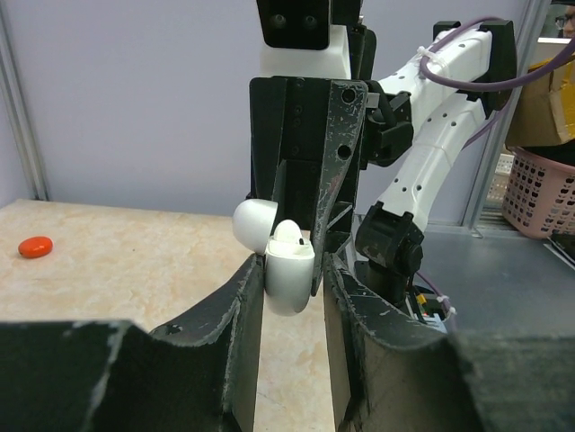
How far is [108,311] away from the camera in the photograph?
491mm

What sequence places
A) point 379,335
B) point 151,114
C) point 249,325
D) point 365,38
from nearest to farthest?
point 379,335 → point 249,325 → point 365,38 → point 151,114

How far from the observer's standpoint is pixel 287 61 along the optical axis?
0.707 feet

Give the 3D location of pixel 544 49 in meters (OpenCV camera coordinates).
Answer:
(0.498, -0.331, 0.686)

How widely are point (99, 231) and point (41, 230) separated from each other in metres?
0.107

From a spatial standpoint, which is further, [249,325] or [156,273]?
[156,273]

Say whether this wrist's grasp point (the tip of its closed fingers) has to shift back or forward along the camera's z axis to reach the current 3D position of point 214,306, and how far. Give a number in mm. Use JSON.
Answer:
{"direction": "back", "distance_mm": 60}

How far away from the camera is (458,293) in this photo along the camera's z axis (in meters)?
0.585

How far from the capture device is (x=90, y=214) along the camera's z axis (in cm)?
74.8

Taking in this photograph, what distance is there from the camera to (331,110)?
0.200 m

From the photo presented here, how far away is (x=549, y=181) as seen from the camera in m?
0.715

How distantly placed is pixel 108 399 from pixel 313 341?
0.466m

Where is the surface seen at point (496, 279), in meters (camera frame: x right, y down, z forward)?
(0.368, 0.113, 0.627)

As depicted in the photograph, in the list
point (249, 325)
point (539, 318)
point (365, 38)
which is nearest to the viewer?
point (249, 325)

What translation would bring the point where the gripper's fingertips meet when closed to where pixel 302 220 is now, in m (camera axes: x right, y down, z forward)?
(0.006, -0.016, 0.093)

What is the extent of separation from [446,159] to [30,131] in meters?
0.865

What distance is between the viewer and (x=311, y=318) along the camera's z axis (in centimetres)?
51.0

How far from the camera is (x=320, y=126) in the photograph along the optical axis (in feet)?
0.717

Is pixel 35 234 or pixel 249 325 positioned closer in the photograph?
pixel 249 325

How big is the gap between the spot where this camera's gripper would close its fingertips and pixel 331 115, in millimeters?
94

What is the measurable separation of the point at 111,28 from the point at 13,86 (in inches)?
10.00

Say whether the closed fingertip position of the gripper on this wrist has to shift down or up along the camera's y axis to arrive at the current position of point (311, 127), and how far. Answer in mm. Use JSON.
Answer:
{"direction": "up", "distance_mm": 75}

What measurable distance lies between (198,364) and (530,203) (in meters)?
0.888

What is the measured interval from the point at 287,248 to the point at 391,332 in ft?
0.202

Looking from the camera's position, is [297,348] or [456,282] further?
[456,282]

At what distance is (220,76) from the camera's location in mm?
709

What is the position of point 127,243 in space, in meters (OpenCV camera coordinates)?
(-0.310, 0.050, 0.656)
